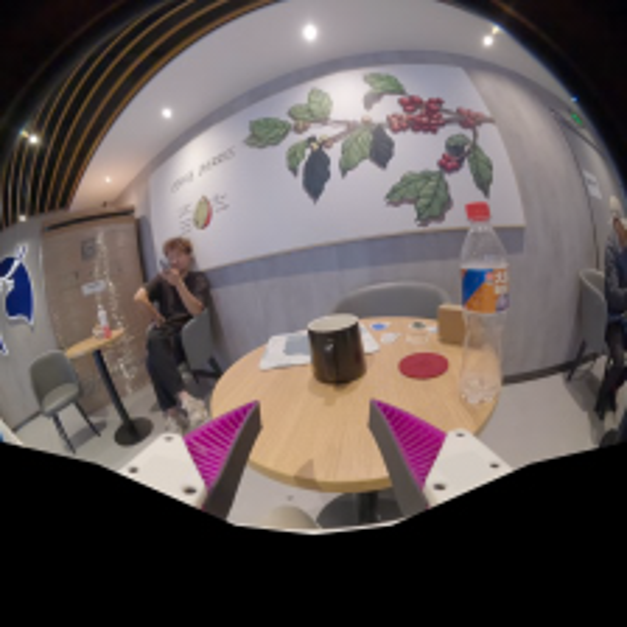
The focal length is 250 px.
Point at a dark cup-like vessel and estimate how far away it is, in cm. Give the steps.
Location: (334, 351)
Edge pixels: (312, 351), (362, 345)
Apparent size = √((362 − 312)² + (351 − 345)²) = 50 px
Actual size ≈ 8.5 cm
Depth = focal length × actual size ÷ apparent size = 250 × 8.5 ÷ 50 = 42.5 cm
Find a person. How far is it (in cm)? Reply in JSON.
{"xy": [180, 303], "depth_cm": 179.1}
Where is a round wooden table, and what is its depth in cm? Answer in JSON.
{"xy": [281, 426], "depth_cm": 31.8}
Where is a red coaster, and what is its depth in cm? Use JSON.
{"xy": [424, 365], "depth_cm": 40.2}
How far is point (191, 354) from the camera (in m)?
1.657
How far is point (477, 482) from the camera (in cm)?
5.5
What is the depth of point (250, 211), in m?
1.524
